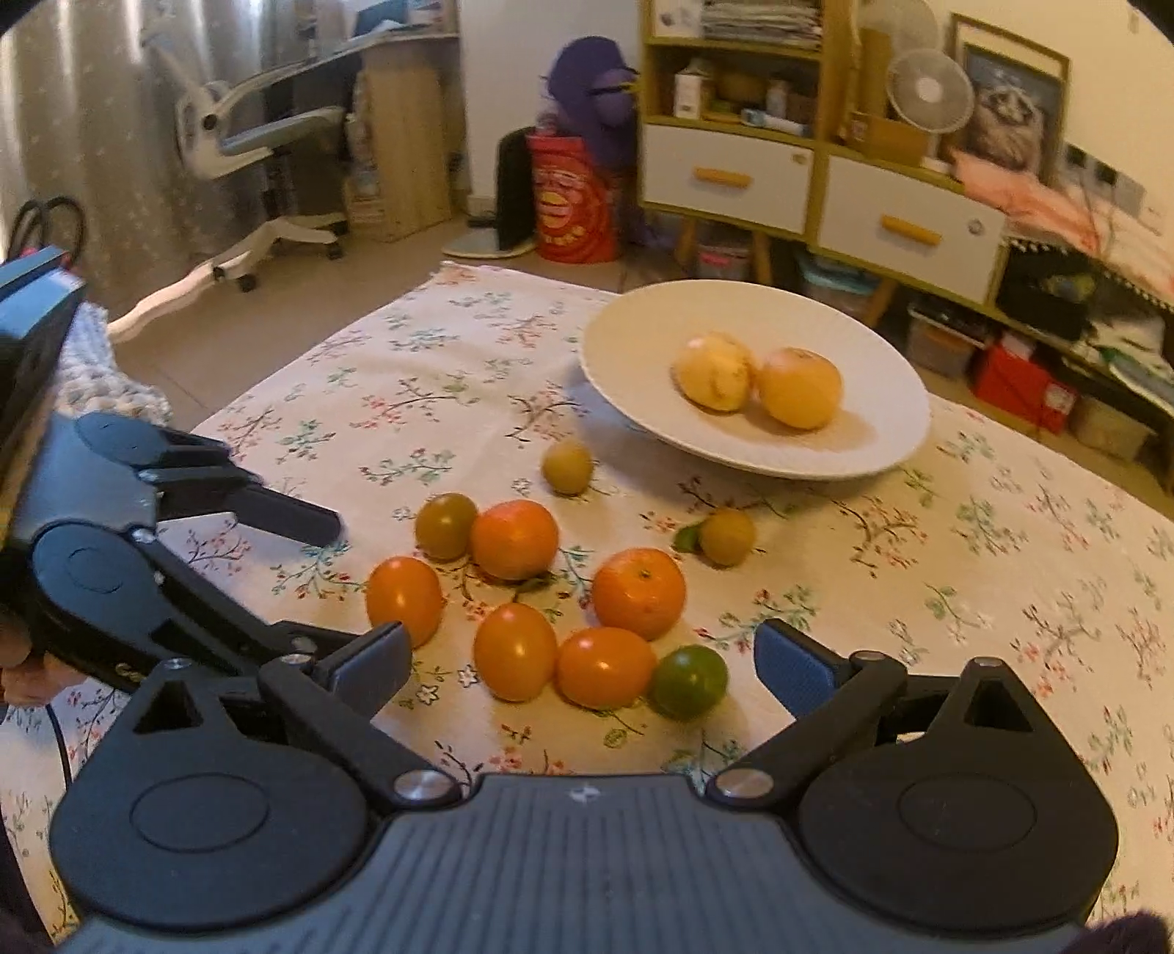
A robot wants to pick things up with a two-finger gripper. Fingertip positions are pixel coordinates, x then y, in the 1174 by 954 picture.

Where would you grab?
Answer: [[410, 511], [585, 547]]

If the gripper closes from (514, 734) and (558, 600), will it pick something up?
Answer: Yes

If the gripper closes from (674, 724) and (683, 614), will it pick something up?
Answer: No

